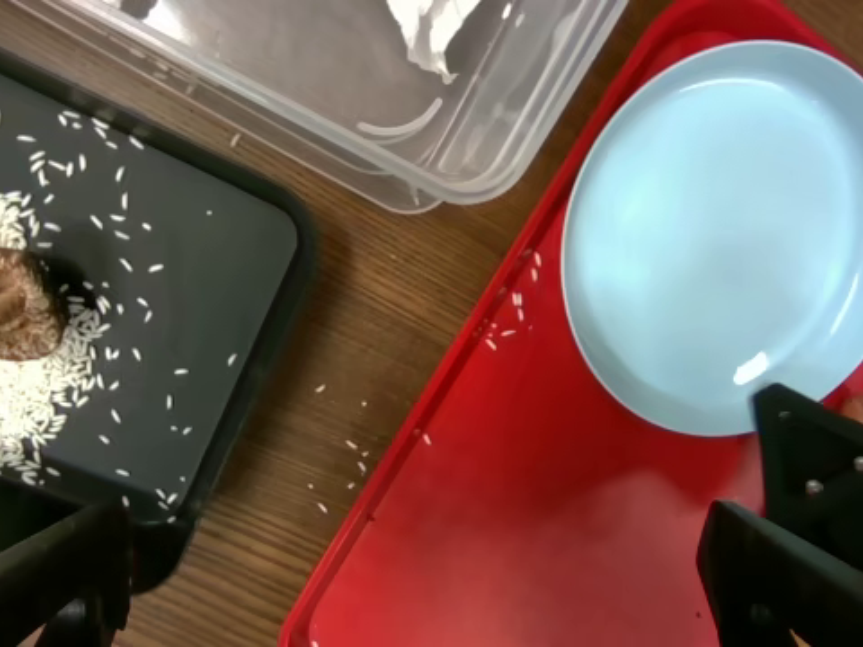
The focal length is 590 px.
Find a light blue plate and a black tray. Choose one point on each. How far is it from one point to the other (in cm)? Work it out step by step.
Light blue plate: at (741, 223), depth ≈ 28.8 cm
Black tray: at (234, 254), depth ≈ 25.8 cm
Gap across the image ≈ 24.2 cm
Depth gap = 28.8 - 25.8 = 3.0 cm
Straight-line distance = √(gap across the image² + depth gap²) = √(24.2² + 3.0²) = 24.4 cm
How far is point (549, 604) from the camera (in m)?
0.321
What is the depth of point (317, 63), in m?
0.246
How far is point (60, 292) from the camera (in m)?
0.247
